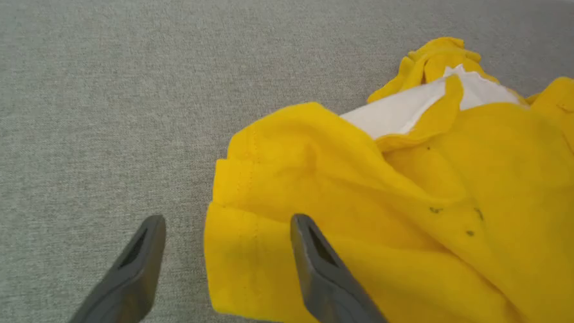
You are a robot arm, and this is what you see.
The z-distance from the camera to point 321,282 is 7.8 cm.
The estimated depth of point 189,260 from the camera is 14.1 cm.
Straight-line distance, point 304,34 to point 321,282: 21.7 cm.
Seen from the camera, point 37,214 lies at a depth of 13.4 cm.
